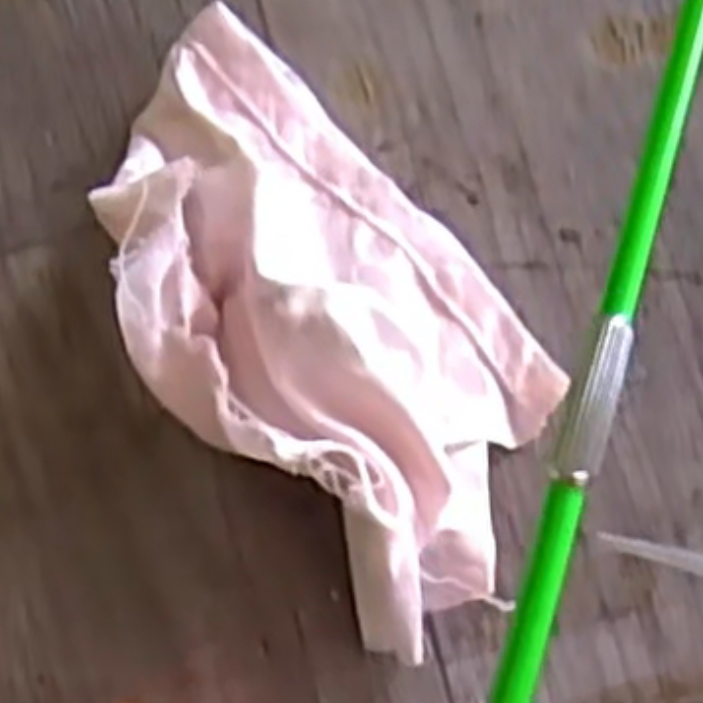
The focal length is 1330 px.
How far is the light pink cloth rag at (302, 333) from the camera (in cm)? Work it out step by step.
Edge pixels: (123, 158), (502, 608)
True span ≈ 12.0 cm
Apparent span = sqrt((502 - 123)^2 + (608 - 158)^2) = 588 px
Depth = focal length * true span / apparent span = 1330 * 12.0 / 588 = 27.1 cm
